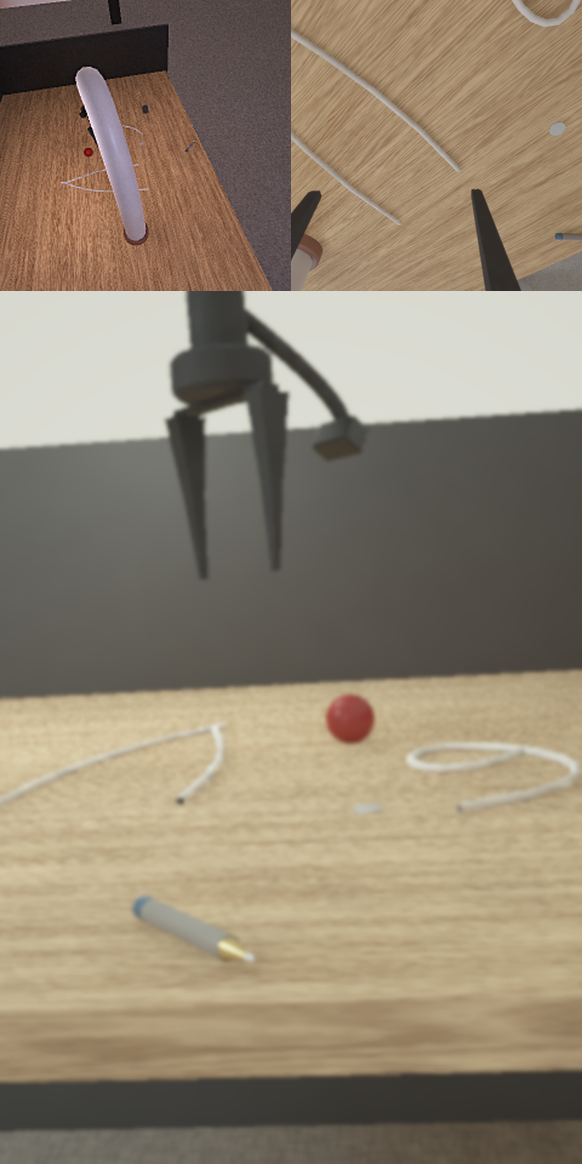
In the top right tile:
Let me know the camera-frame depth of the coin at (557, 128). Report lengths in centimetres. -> Its depth is about 27.8 centimetres.
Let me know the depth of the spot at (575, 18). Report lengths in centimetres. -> Its depth is about 21.4 centimetres.
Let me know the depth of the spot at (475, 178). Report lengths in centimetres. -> Its depth is about 32.0 centimetres.
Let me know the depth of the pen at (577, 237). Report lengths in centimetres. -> Its depth is about 39.3 centimetres.
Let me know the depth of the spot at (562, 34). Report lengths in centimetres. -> Its depth is about 22.2 centimetres.
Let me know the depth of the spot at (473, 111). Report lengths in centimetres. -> Its depth is about 26.4 centimetres.
